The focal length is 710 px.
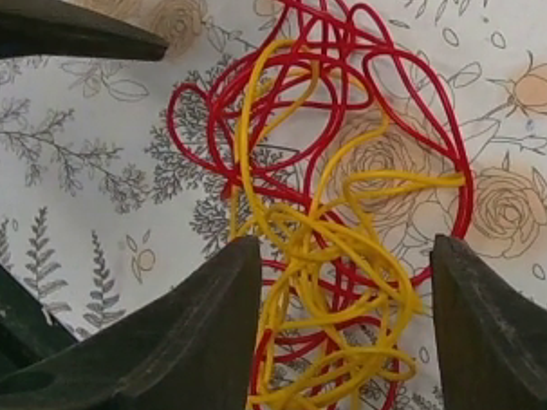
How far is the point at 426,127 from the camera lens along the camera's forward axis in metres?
0.21

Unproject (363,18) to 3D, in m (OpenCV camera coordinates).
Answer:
(0.030, -0.063, 0.234)

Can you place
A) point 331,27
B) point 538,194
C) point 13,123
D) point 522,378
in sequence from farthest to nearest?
point 13,123 > point 331,27 > point 538,194 > point 522,378

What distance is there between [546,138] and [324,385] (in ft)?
0.32

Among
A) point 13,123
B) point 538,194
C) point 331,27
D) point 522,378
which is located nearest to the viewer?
point 522,378

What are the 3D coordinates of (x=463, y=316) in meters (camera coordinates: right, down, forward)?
(0.029, 0.017, 0.105)

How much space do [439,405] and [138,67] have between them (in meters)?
0.17

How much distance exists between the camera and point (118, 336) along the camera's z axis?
9.4 centimetres

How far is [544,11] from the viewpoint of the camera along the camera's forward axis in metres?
0.20

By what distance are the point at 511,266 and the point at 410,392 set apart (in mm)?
46

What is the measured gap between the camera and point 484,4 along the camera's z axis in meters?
0.21

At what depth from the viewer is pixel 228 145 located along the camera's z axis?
0.25 meters

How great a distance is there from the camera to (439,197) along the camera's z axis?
0.21 m

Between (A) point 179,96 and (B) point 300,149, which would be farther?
(A) point 179,96

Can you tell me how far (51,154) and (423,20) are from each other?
0.514 ft

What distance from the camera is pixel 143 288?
255 mm

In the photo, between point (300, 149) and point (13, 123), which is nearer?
point (300, 149)

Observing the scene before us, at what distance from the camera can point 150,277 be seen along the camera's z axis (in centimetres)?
25.5

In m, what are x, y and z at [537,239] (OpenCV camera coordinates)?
(0.074, 0.010, 0.193)

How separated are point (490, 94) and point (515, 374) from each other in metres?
0.15

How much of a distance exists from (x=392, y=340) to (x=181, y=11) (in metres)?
0.15

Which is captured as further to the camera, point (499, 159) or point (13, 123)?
point (13, 123)

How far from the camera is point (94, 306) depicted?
10.41 inches
